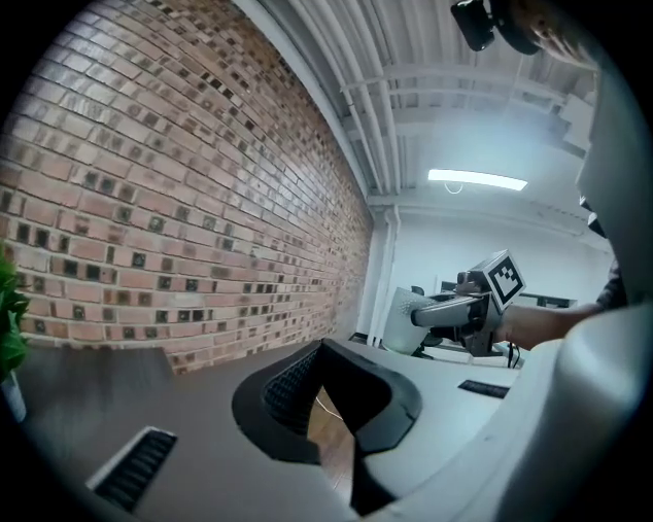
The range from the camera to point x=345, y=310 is 2.10 m.
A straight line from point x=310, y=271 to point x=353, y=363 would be 1.11 m long.
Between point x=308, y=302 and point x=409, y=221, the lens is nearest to point x=308, y=302.
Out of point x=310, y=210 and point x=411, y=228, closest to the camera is point x=310, y=210.
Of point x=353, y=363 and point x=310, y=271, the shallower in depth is point x=353, y=363.
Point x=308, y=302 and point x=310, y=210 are 0.70 m apart.
